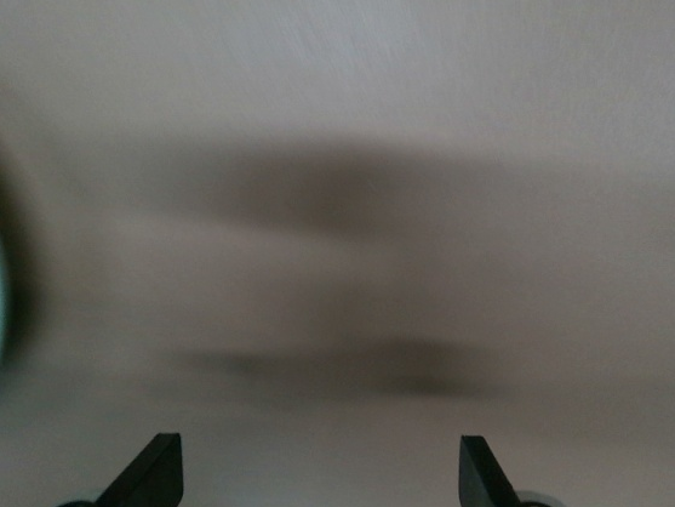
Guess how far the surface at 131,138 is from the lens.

18.8 cm.

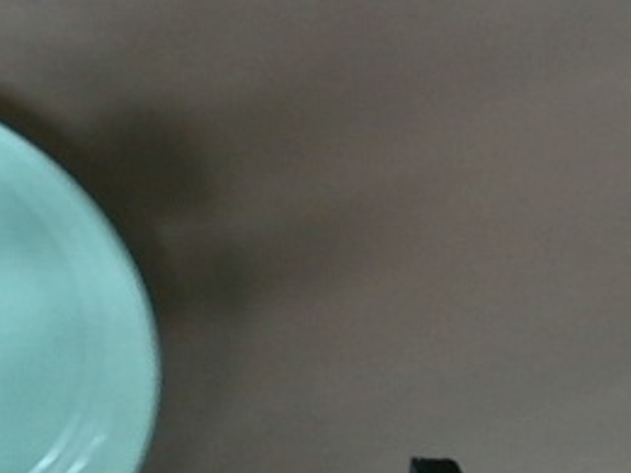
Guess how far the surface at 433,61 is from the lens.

29.3 cm.

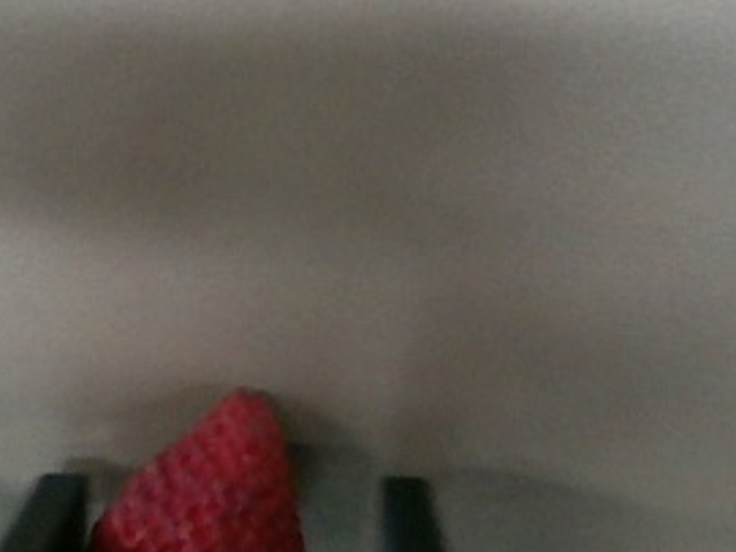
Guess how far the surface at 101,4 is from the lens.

13.5 cm.

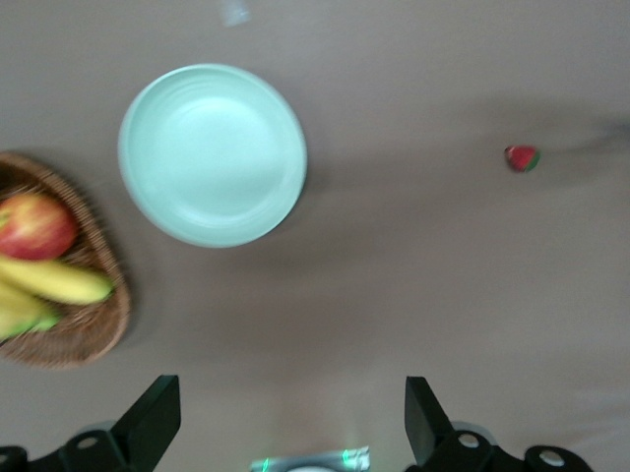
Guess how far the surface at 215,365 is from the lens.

54.4 cm.

